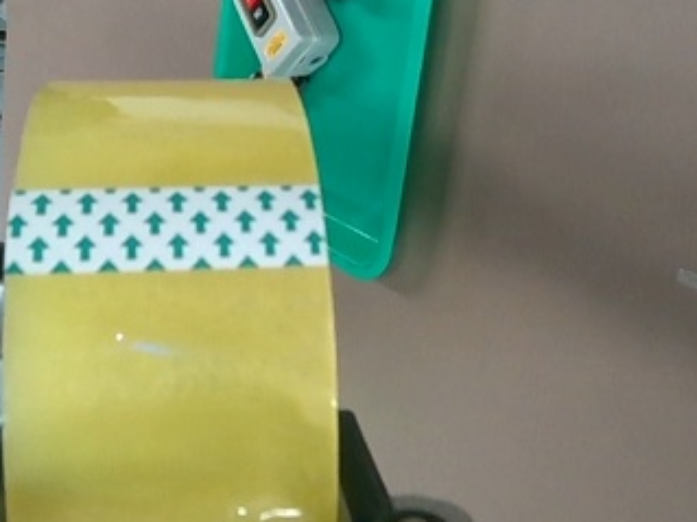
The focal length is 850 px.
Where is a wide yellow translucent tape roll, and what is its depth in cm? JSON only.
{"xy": [169, 365], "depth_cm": 12.2}
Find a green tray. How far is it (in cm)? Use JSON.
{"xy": [363, 97], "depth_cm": 71.7}
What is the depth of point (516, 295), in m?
0.608
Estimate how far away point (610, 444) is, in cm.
55.4
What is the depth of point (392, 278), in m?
0.710
